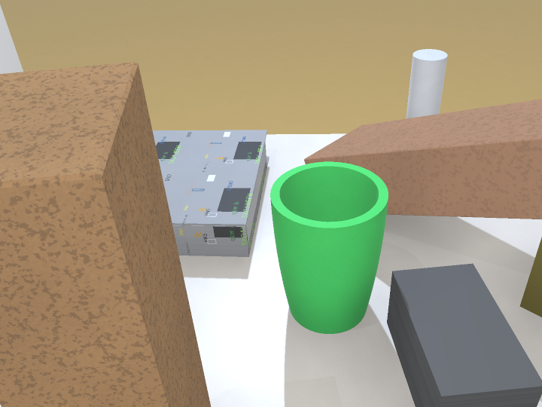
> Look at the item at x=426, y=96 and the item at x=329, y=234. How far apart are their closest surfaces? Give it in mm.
Approximately 161 mm
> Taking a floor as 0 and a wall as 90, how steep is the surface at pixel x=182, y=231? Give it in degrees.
Approximately 90°
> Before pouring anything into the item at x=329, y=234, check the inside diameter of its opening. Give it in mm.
Approximately 46 mm
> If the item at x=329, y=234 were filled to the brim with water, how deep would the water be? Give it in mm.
Approximately 71 mm
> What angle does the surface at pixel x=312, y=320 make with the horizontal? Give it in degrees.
Approximately 82°
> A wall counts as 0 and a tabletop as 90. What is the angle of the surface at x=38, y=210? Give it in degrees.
Approximately 0°
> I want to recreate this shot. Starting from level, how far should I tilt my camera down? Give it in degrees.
Approximately 35°
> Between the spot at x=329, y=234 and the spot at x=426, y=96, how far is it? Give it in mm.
Approximately 215 mm
